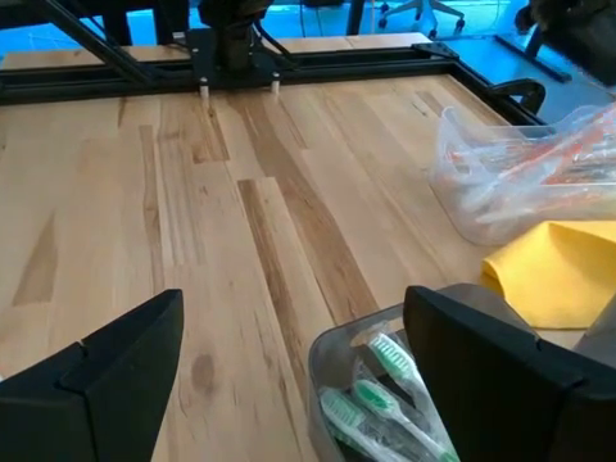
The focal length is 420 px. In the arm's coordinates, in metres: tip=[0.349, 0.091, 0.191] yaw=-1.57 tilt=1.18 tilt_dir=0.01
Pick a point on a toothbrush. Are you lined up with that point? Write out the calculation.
Toothbrush: pixel (375, 397)
Spot straight below the gripper: below the picture
Error right in the picture ~ 0.054 m
Error up in the picture ~ 0.047 m
Picture right, in the arm's axes = (cos(yaw), sin(yaw)) = (cos(-1.57), sin(-1.57)) = (0.001, -1.000)
Picture up, in the arm's axes = (-sin(yaw), cos(yaw)) = (1.000, 0.001)
Move = error right * picture right + error up * picture up = 0.054 * (0.001, -1.000) + 0.047 * (1.000, 0.001) = (0.047, -0.054) m
New position = tip + move = (0.349, 0.091) + (0.047, -0.054) = (0.396, 0.037) m
Distance to move = sqrt(0.047**2 + (-0.054)**2) = 0.072 m
Lined up (within 0.02 m)? 0.072 >= 0.02, so no
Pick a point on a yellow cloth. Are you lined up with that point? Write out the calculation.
Yellow cloth: pixel (557, 271)
Spot straight below the gripper: below the picture
Error right in the picture ~ 0.248 m
Error up in the picture ~ 0.176 m
Picture right, in the arm's axes = (cos(yaw), sin(yaw)) = (cos(-1.57), sin(-1.57)) = (0.001, -1.000)
Picture up, in the arm's axes = (-sin(yaw), cos(yaw)) = (1.000, 0.001)
Move = error right * picture right + error up * picture up = 0.248 * (0.001, -1.000) + 0.176 * (1.000, 0.001) = (0.176, -0.248) m
New position = tip + move = (0.349, 0.091) + (0.176, -0.248) = (0.525, -0.157) m
Distance to move = sqrt(0.176**2 + (-0.248)**2) = 0.304 m
Lined up (within 0.02 m)? 0.304 >= 0.02, so no
